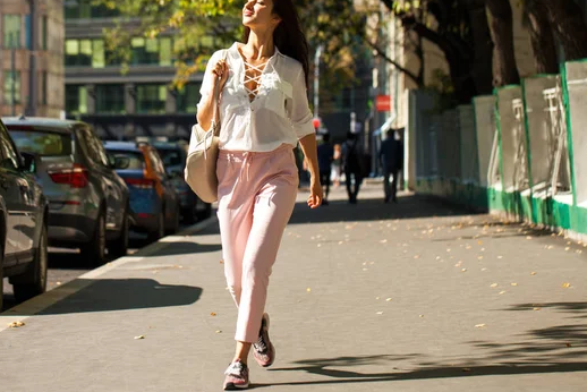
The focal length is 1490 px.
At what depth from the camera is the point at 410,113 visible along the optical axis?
46.4 m

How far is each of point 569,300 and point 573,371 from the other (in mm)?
3337

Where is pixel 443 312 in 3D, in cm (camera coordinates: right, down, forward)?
(105, 81, 1043)

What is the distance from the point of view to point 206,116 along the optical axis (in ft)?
24.7

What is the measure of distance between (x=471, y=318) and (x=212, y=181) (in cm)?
301

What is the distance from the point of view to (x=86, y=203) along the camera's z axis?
54.1ft

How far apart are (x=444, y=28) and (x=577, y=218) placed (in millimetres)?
15076

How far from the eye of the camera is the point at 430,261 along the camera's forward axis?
15.4m

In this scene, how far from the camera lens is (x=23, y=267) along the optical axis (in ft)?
40.5

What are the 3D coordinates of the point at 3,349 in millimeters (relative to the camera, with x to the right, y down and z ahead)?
(-1709, 906, 8805)

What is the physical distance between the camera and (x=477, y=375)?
7451 mm

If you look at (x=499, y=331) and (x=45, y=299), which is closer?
(x=499, y=331)

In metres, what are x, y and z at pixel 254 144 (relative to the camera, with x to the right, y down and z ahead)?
(-0.20, -0.26, 7.50)

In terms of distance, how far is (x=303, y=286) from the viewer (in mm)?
12822

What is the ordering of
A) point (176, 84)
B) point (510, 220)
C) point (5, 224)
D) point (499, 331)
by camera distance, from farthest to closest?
point (176, 84) > point (510, 220) > point (5, 224) > point (499, 331)

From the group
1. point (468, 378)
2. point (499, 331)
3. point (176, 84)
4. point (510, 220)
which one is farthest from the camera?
point (176, 84)

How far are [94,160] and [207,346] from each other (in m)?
8.76

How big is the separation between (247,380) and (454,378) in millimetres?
1028

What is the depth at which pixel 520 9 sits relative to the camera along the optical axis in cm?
4028

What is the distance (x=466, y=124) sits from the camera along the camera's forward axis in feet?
96.4

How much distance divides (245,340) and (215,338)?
1.94 m

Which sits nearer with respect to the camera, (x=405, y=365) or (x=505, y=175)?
(x=405, y=365)

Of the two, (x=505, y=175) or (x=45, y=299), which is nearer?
(x=45, y=299)
